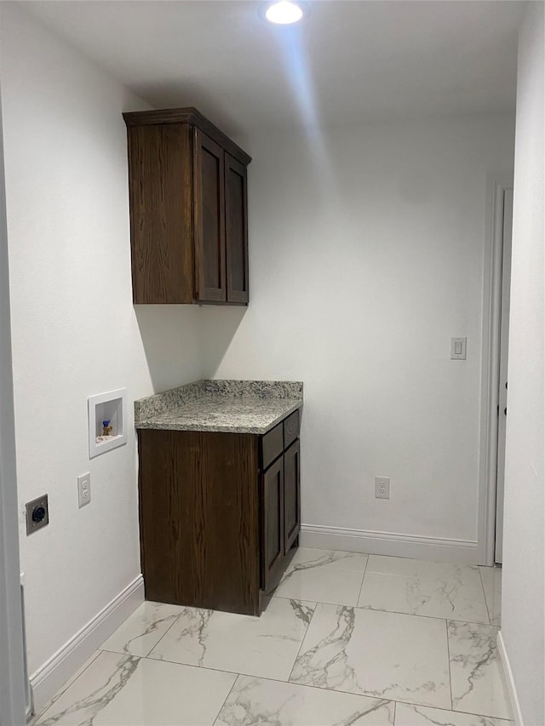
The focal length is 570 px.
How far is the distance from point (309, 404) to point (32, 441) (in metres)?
1.74

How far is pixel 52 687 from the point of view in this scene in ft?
6.97

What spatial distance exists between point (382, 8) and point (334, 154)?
1.30 m

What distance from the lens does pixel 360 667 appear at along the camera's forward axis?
2.29 m

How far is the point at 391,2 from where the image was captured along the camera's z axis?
1901mm

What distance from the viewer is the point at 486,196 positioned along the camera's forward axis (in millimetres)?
3029

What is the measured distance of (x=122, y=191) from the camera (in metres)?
2.63

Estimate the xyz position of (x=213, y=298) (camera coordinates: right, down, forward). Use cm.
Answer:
(-29, -32, 286)

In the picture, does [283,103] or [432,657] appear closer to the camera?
[432,657]

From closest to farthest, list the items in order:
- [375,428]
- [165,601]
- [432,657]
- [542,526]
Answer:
[542,526] < [432,657] < [165,601] < [375,428]

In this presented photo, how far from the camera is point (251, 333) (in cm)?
346

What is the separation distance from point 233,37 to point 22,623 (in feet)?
6.92

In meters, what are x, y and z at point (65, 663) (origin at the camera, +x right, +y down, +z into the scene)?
(-0.79, 1.15, 2.20)

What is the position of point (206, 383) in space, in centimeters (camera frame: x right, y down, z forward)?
(-41, 13, 354)

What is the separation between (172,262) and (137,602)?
163cm

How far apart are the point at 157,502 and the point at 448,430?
5.32 feet

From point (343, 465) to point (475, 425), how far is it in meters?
0.78

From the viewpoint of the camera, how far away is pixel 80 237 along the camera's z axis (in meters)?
2.30

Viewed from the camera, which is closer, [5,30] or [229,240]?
[5,30]

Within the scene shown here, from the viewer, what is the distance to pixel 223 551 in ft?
8.87

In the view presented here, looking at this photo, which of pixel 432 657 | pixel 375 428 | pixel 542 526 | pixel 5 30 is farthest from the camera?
pixel 375 428

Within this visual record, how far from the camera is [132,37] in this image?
2145 mm
